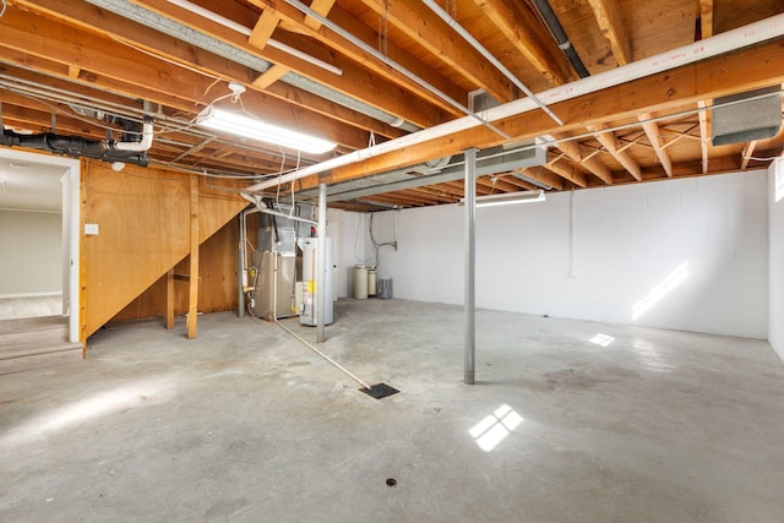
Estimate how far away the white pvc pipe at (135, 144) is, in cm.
300.0
